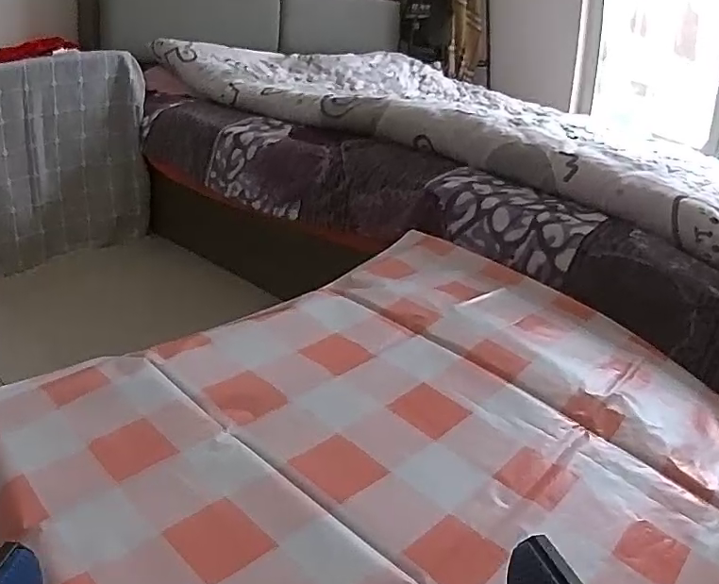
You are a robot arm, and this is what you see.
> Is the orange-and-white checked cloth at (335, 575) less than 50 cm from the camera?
yes
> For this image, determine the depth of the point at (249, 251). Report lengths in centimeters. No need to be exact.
The camera is separated from the point at (249, 251) by 126 cm.
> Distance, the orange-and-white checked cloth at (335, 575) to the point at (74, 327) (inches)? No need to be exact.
The orange-and-white checked cloth at (335, 575) and the point at (74, 327) are 37 in apart.
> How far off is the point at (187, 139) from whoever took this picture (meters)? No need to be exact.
Looking through the camera, the point at (187, 139) is about 1.31 m away.
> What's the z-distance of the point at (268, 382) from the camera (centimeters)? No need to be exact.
From the lens, the point at (268, 382) is about 51 cm away.
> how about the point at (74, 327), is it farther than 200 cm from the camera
no
